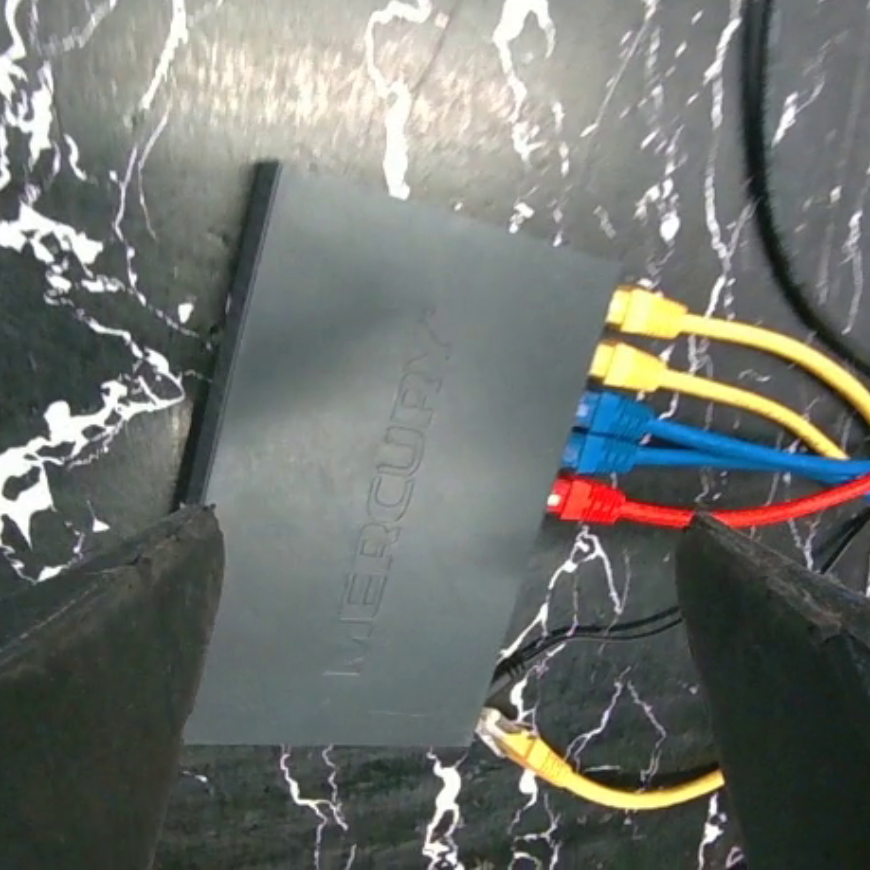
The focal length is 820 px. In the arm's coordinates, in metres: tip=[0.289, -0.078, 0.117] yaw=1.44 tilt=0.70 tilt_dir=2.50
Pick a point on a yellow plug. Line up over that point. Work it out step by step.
Yellow plug: pixel (643, 315)
Going straight down, the gripper lands at: (342, 418)
Offset right in the picture ~ 0.096 m
Offset up in the picture ~ 0.022 m
Picture right, in the arm's axes = (cos(yaw), sin(yaw)) = (cos(1.44), sin(1.44)) = (0.130, 0.991)
Picture up, in the arm's axes = (-sin(yaw), cos(yaw)) = (-0.991, 0.130)
Move = offset right * picture right + offset up * picture up = 0.096 * (0.130, 0.991) + 0.022 * (-0.991, 0.130) = (-0.009, 0.098) m
Goal = tip + move = (0.289, -0.078) + (-0.009, 0.098) = (0.280, 0.020) m
Length of the move = sqrt((-0.009)**2 + 0.098**2) = 0.098 m
Lined up before moving (within 0.02 m)? 0.098 >= 0.02, so no
